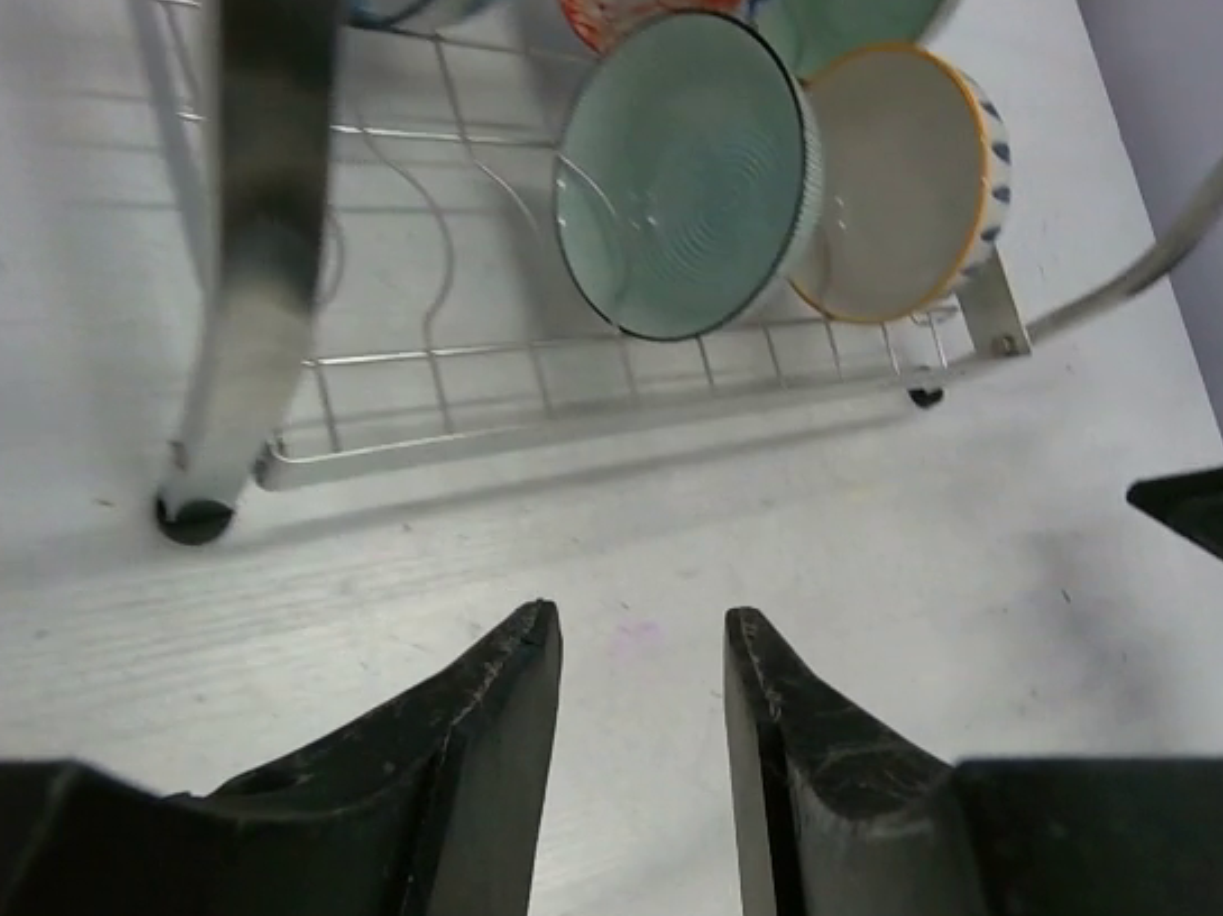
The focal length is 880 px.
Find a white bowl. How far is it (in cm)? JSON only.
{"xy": [914, 135], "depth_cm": 35.3}
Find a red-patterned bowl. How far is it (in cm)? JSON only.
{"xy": [609, 14], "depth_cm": 37.1}
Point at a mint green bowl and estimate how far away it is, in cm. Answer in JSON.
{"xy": [690, 158], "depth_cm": 32.0}
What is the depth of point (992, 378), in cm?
54.7
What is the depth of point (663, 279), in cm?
32.7
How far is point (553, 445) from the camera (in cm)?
36.5
